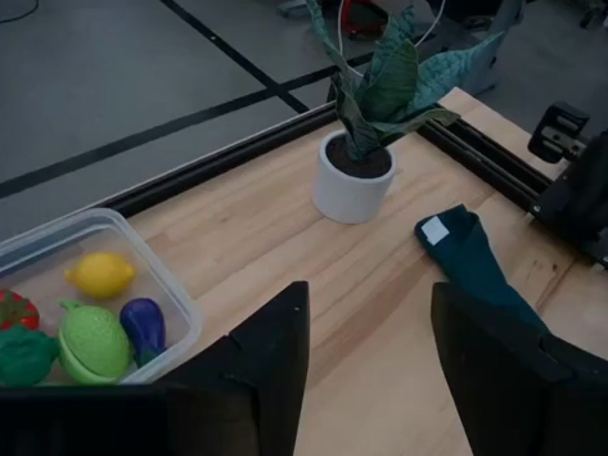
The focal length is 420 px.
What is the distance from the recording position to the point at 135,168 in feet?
5.645

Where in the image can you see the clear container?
(180, 310)

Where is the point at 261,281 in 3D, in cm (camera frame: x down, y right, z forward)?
(5.9, -4.5, 45.6)

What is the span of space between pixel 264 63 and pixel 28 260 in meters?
2.261

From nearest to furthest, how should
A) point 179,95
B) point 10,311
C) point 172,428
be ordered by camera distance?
point 172,428
point 10,311
point 179,95

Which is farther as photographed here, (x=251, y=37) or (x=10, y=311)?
(x=251, y=37)

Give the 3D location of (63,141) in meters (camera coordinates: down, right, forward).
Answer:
(-0.350, -0.974, 1.759)

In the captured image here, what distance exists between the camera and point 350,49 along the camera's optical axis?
2687 millimetres

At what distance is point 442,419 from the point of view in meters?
0.385

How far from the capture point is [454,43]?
2.398 m

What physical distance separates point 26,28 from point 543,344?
2.824 metres

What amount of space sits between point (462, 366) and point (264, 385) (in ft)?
0.150

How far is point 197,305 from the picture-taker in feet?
1.405

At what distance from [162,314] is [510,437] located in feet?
1.209

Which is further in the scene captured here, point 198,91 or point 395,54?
point 198,91

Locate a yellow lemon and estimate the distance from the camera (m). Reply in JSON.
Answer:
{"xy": [102, 272], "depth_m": 0.394}

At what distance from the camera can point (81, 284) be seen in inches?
15.56

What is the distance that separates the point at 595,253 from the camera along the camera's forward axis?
525 mm

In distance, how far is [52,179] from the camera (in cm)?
162.6
